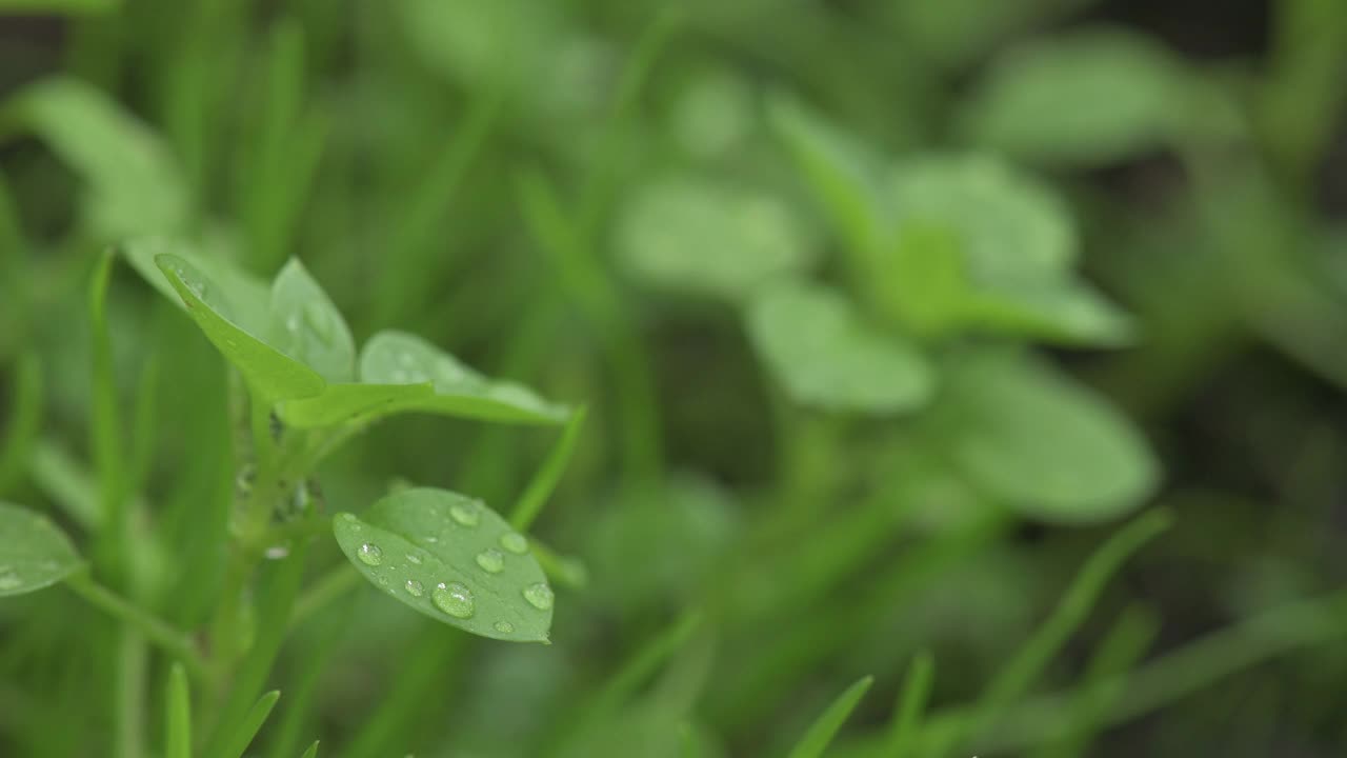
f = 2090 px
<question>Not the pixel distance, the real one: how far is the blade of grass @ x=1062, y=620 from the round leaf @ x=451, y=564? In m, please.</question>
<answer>approximately 0.052m</answer>
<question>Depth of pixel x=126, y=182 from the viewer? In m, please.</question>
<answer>approximately 0.186m</answer>
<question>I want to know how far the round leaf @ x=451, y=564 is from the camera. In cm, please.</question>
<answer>approximately 11.7cm</answer>
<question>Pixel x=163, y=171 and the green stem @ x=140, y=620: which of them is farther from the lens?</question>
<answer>pixel x=163, y=171</answer>
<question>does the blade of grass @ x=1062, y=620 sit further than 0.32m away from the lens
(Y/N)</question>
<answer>N</answer>
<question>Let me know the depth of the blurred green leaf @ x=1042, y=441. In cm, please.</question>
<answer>approximately 19.0cm</answer>
